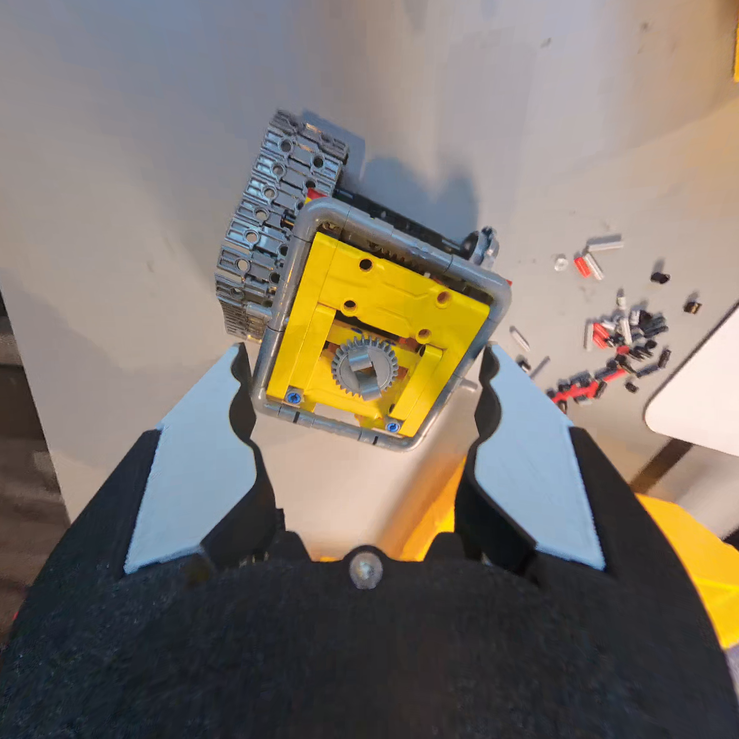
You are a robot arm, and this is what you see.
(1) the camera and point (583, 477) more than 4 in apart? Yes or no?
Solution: No
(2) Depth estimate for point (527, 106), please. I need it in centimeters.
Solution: ~18 cm
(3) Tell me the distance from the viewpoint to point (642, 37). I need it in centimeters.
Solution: ~17 cm
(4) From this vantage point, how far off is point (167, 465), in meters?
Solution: ~0.07 m
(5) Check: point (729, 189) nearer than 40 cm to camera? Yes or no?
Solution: Yes
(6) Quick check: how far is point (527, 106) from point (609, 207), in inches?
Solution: ~3 in
